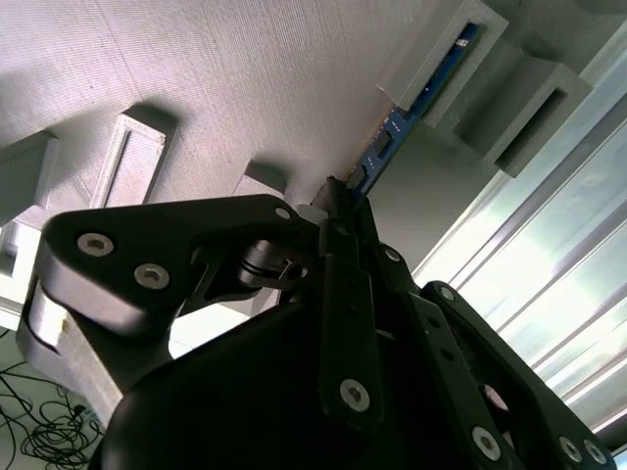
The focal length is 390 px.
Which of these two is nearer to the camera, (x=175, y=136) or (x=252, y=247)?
(x=252, y=247)

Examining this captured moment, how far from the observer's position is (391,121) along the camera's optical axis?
0.441ft

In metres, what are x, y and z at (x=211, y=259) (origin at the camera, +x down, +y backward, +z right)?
(0.007, -0.099, -0.026)

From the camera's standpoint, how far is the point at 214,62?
0.441ft

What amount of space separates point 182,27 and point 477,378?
140 millimetres

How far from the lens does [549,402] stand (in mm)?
89

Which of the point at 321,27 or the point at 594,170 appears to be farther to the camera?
the point at 594,170

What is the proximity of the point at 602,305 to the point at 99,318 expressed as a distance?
23.4 cm

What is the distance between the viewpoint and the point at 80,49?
0.132 meters

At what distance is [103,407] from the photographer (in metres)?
0.063

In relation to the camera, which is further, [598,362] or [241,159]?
[598,362]

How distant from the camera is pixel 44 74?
0.448ft

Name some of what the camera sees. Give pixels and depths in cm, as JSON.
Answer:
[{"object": "grey holder plate", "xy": [246, 79], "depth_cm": 13.7}]

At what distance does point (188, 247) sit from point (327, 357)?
39mm

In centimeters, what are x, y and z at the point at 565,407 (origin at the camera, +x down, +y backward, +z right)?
(4.2, -9.1, 6.0)

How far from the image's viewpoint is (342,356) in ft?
0.237

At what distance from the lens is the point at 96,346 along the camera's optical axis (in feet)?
0.220

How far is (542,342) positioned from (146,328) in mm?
220
